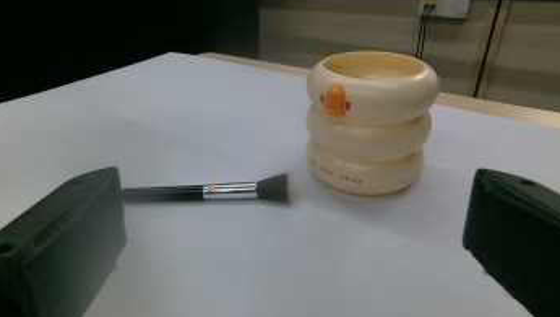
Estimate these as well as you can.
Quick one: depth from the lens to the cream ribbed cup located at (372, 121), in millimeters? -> 256 mm, roughly.
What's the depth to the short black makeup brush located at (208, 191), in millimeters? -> Its depth is about 293 mm.
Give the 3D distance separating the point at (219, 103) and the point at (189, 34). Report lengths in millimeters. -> It's about 781 mm.
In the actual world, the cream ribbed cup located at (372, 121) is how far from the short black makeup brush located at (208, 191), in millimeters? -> It's about 142 mm.
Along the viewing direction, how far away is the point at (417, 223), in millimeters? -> 268 mm, roughly.
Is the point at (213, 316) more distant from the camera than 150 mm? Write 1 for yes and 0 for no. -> 1
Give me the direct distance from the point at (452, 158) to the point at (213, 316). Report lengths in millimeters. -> 265 mm
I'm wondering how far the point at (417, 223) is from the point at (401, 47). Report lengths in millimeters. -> Looks like 1400 mm.
